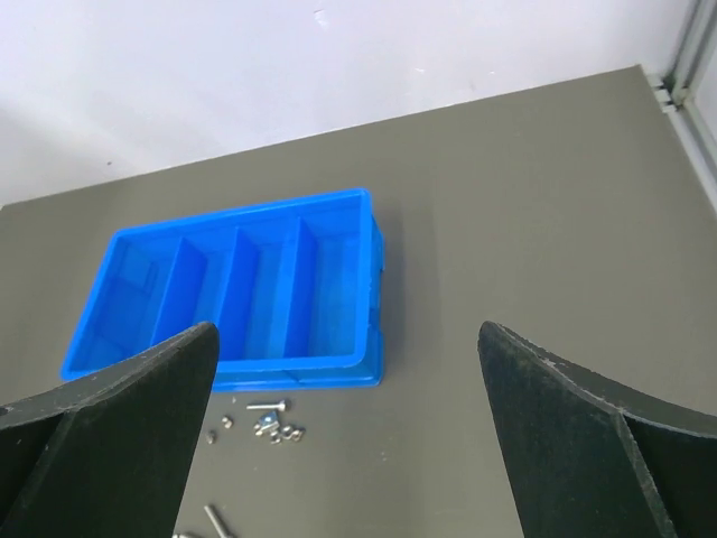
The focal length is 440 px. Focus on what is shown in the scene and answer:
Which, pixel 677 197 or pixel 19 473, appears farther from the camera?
pixel 677 197

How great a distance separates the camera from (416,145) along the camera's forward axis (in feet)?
1.98

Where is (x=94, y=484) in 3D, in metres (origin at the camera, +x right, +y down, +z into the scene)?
(-0.049, 0.040, 0.081)

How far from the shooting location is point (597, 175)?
49.8cm

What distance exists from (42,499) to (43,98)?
0.76 meters

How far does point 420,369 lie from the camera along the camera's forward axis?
44.6 cm

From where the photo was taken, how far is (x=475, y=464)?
1.274ft

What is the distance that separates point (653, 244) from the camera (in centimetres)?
44.0

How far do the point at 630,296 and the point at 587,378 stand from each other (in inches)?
15.41

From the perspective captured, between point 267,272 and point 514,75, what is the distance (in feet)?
1.38

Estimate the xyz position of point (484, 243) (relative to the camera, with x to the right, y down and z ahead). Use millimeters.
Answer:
(143, -33, 497)

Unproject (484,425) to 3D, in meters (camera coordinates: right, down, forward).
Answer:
(0.116, 0.141, 0.403)

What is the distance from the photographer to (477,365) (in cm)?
43.1

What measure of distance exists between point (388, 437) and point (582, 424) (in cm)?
36.6

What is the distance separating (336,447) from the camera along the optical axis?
0.43 m

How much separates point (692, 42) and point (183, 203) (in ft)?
2.32

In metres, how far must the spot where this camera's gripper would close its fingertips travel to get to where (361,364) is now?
0.26

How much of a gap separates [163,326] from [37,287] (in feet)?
1.11

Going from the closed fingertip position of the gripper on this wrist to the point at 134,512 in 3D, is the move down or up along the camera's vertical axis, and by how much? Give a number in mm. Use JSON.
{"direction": "down", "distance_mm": 33}

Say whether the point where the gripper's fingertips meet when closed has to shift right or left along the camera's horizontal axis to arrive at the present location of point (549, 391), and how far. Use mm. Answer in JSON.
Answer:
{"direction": "right", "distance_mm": 45}

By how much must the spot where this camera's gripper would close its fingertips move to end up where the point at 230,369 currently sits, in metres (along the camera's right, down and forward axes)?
(-0.117, 0.071, 0.265)

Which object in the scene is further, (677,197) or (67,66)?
(67,66)

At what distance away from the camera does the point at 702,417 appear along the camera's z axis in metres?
0.07

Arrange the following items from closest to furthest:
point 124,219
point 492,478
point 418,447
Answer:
point 492,478 → point 418,447 → point 124,219

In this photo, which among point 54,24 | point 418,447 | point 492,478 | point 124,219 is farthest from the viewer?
point 124,219

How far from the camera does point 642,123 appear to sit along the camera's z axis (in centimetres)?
51.6

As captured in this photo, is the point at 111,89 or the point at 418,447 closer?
the point at 418,447
